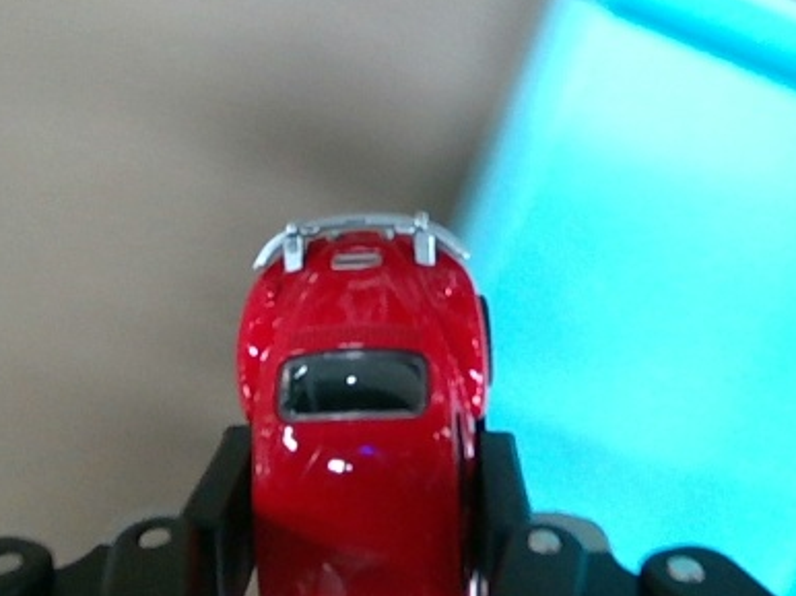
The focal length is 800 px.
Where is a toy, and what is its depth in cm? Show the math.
Position in the image: (366, 349)
Endpoints: (254, 446), (475, 446)
Apparent size = 475 - 254 = 221 px
Physical size ≈ 3.7 cm
Distance from the camera = focal length * physical size / apparent size = 800 * 3.7 / 221 = 13.4 cm
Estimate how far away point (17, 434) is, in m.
0.364
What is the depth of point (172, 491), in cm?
37.2
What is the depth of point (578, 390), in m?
0.368
